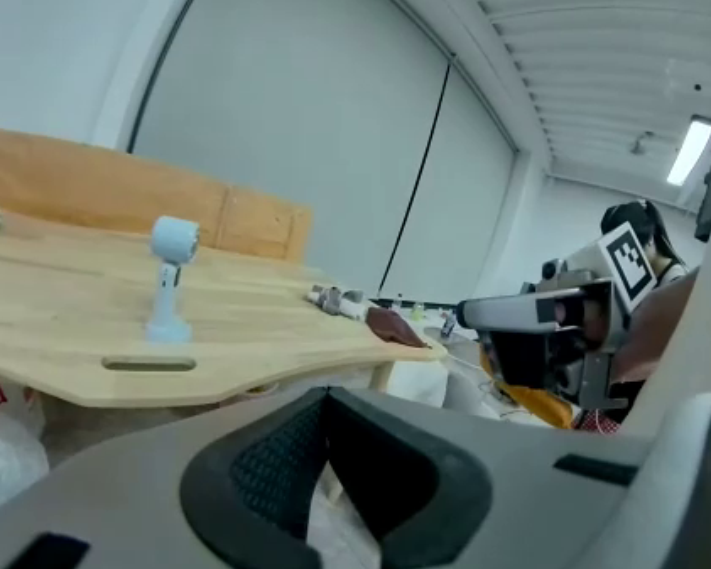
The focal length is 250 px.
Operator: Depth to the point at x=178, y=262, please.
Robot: ~11.8 inches.
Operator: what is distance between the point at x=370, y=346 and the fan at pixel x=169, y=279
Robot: ~16.6 inches.
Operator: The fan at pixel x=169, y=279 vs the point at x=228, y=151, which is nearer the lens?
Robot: The fan at pixel x=169, y=279.
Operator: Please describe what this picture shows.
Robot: A gripper-mounted camera views a light wooden table bearing a pale blue handheld device, in a white room where a dark-haired person and another device with a black-and-white square marker are visible to the right.
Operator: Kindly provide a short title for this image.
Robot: Gripper View of a Workspace
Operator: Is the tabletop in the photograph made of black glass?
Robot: No, it is light-coloured wood.
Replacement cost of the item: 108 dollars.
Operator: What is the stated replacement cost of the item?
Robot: 108 dollars
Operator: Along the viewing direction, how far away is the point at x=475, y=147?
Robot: ~86.0 inches.
